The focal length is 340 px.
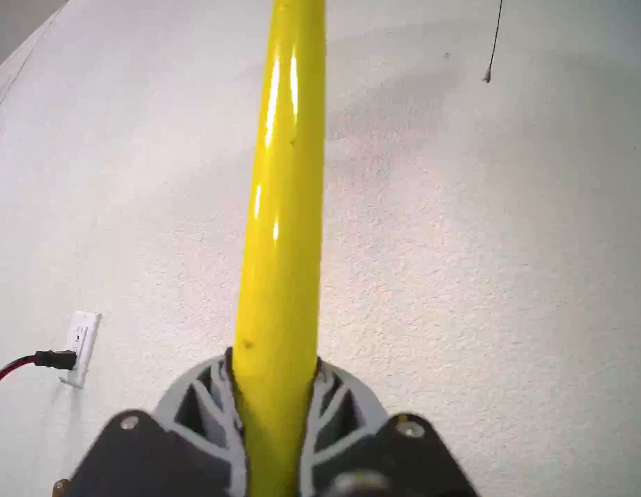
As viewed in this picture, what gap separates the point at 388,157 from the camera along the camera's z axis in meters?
0.38

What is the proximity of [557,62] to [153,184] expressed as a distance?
1.856ft

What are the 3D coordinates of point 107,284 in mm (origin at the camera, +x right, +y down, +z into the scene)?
(-326, 54, 470)

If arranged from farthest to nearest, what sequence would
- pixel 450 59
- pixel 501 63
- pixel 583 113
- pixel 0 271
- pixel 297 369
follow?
pixel 0 271 > pixel 450 59 > pixel 501 63 > pixel 583 113 > pixel 297 369

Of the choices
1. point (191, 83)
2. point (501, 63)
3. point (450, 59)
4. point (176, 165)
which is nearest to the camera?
point (501, 63)

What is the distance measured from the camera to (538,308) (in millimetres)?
273

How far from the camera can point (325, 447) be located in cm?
7.6

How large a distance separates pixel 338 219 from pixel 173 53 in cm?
59.6

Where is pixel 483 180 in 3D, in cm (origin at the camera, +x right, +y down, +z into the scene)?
(15.5, -6.5, 33.0)

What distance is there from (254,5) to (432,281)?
635 millimetres

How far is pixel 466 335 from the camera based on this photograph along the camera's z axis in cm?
28.4

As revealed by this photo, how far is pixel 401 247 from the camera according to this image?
13.12 inches

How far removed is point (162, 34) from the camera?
0.74 metres

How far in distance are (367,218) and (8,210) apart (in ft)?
3.22

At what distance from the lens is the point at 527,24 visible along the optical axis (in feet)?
1.24

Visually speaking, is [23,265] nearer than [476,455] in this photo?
No

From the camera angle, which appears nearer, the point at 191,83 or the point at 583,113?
the point at 583,113

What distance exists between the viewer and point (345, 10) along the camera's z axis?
0.50 meters

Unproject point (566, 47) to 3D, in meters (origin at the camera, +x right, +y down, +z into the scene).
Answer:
(0.282, -0.226, 0.349)

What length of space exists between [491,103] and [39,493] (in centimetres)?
79.0

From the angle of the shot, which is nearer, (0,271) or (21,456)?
(21,456)

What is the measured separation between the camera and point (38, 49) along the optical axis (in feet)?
4.66

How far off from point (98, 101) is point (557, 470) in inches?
41.05
